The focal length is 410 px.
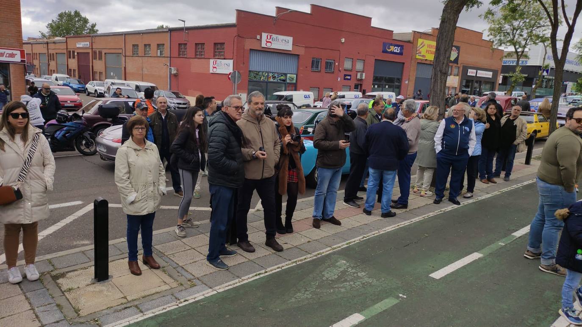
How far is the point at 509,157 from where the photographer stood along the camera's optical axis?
9.79m

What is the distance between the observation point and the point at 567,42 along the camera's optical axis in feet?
43.7

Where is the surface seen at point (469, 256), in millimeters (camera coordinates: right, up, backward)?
(2344, -1229, -5336)

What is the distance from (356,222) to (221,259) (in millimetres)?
2530

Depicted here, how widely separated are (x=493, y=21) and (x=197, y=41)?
943 inches

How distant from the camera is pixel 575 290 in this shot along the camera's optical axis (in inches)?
169

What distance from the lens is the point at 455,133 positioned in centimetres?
733

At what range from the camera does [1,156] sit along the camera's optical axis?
3805mm

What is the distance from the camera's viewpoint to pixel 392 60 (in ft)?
133

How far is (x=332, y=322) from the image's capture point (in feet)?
12.2

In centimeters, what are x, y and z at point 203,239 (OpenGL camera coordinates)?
(-121, -104, -557)

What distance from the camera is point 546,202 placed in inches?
192

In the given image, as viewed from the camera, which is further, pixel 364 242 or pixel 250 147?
pixel 364 242

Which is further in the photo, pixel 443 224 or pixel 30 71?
pixel 30 71

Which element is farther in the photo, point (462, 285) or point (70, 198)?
point (70, 198)

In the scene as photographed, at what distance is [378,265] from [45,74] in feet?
221

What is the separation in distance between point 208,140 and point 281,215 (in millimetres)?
2627

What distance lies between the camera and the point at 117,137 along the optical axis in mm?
9406

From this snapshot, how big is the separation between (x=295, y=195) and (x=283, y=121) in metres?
1.07

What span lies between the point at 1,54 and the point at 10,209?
1810cm

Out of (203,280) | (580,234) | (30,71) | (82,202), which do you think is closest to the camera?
(580,234)

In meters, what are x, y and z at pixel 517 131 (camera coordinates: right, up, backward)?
(5.30, 0.75, -9.48)

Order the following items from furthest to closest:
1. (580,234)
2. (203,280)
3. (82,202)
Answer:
(82,202) > (203,280) > (580,234)
